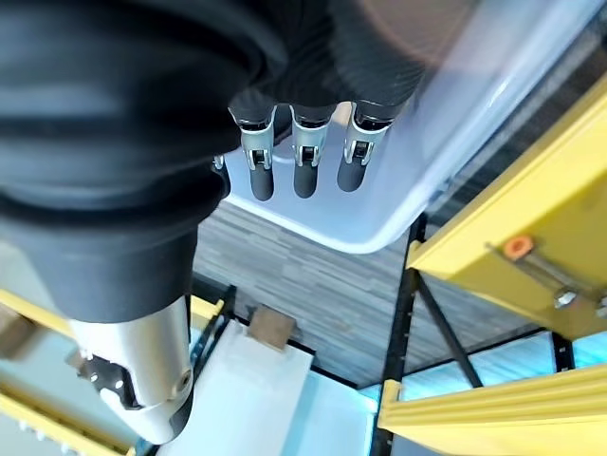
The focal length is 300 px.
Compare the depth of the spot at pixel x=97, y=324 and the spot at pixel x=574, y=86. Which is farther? The spot at pixel x=574, y=86
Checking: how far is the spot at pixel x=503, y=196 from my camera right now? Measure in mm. 524 millimeters
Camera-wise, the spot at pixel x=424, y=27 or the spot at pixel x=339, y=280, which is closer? The spot at pixel x=424, y=27
